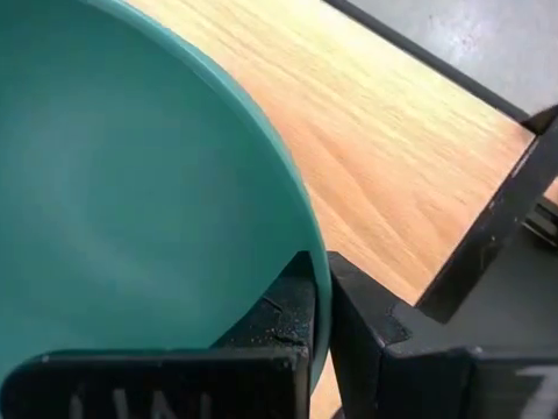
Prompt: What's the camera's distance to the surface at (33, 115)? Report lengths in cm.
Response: ~11.6 cm.

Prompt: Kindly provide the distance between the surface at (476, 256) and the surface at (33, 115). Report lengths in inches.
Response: ~6.0 in.

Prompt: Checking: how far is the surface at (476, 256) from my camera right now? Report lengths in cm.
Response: ~13.3 cm.

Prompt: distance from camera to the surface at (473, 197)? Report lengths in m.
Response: ~0.160 m.

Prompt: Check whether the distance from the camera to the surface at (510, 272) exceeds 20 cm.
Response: Yes.

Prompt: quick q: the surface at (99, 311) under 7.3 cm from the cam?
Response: No.

